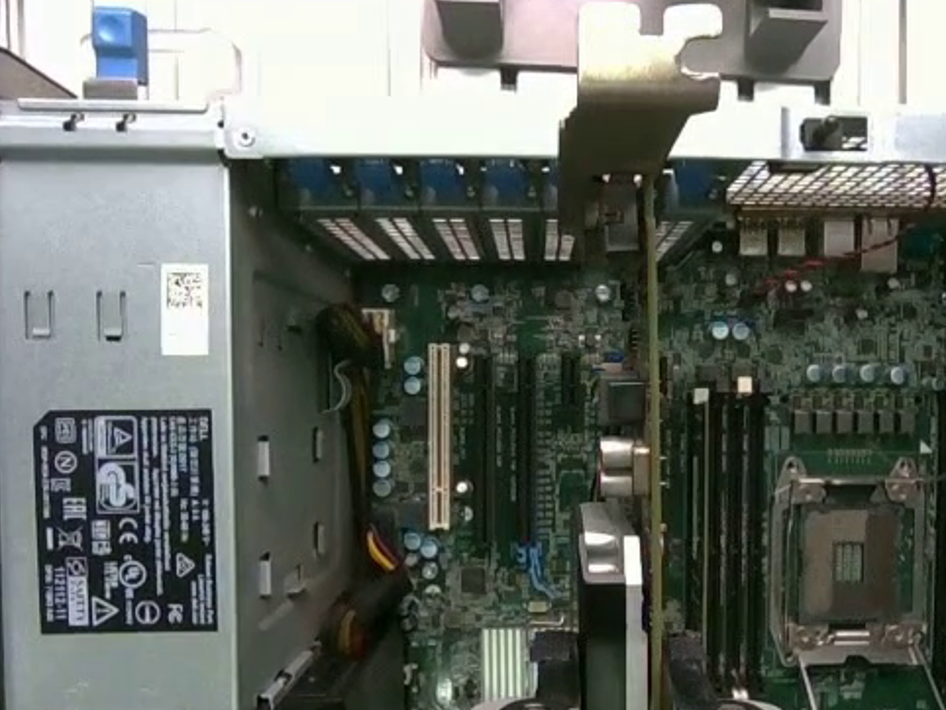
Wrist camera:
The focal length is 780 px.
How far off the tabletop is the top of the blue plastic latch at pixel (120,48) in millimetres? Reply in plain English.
Its top is 160 millimeters up.
